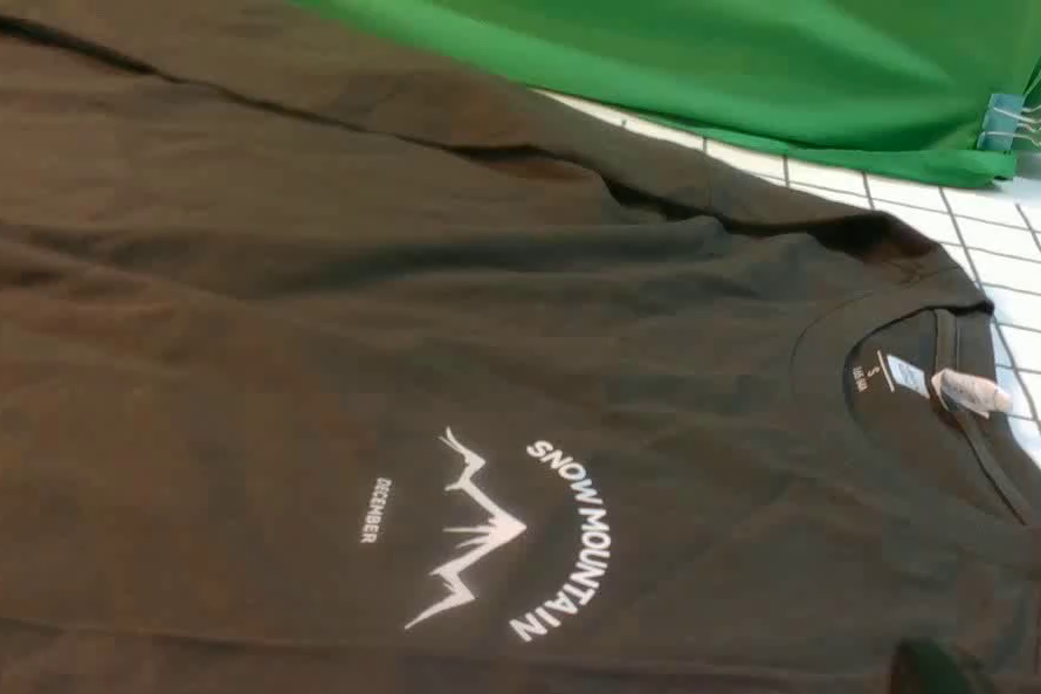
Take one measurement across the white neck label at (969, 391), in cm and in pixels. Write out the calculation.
True size ≈ 3.4 cm
Edge pixels: (932, 377), (1011, 408)
Size in pixels = √((1011 − 932)² + (408 − 377)²) = 85 px
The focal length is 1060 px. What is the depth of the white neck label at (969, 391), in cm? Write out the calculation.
Depth = focal length × true size ÷ size in pixels = 1060 × 3.4 ÷ 85 = 42.4 cm
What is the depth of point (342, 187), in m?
0.478
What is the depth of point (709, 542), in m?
0.345
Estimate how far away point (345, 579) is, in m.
0.300
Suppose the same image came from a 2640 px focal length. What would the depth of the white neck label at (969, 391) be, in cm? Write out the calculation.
Depth = focal length × true size ÷ size in pixels = 2640 × 3.4 ÷ 85 = 105.6 cm
